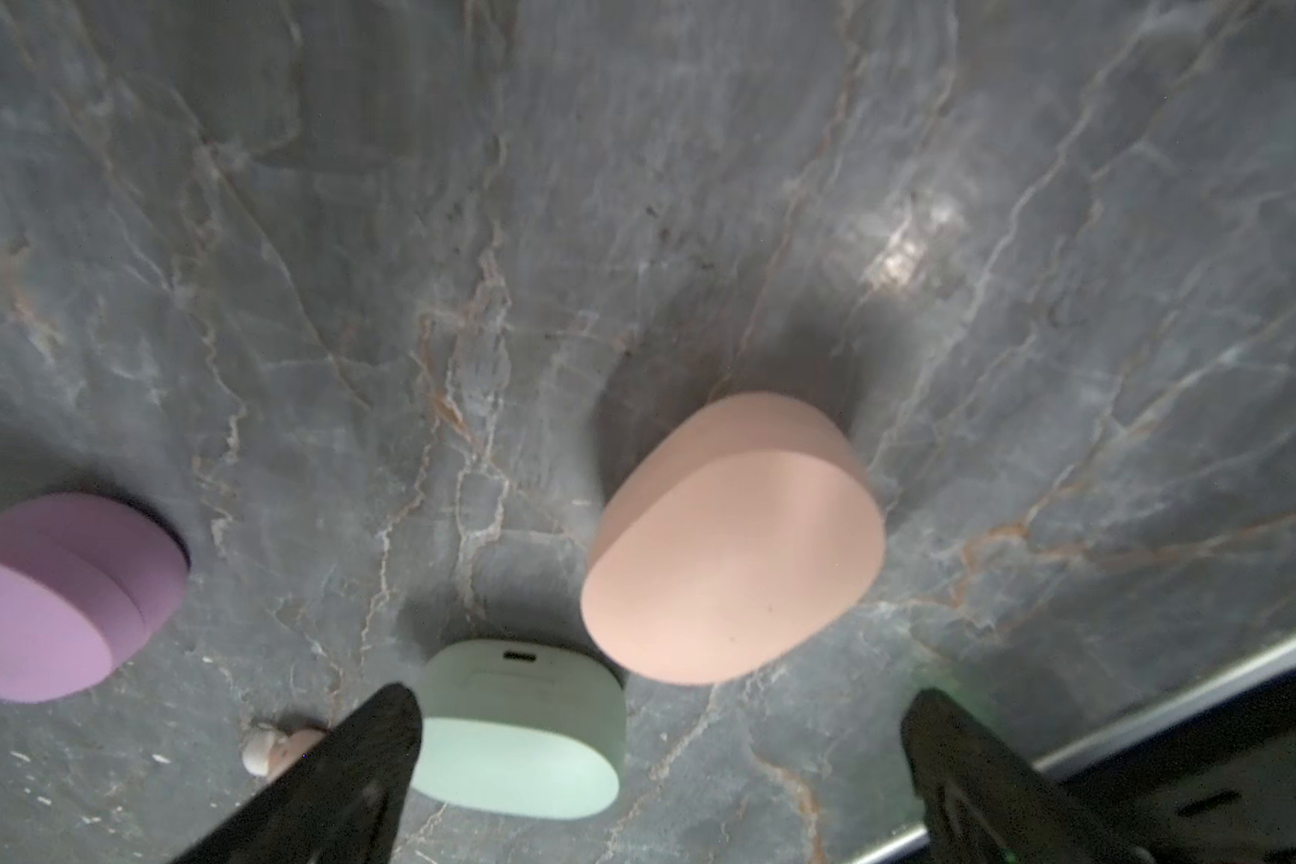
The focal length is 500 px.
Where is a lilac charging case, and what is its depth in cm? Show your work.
Pixel: (80, 564)
Opposite edges: (82, 495), (82, 688)
Apparent span = 688 − 495 = 193 px
True span ≈ 4.2 cm
Distance = focal length × true span / apparent span = 500 × 4.2 / 193 = 10.9 cm
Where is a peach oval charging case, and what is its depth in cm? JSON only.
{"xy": [738, 548], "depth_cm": 8.2}
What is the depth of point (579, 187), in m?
0.08
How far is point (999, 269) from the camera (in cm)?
8.3
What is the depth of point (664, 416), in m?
0.10
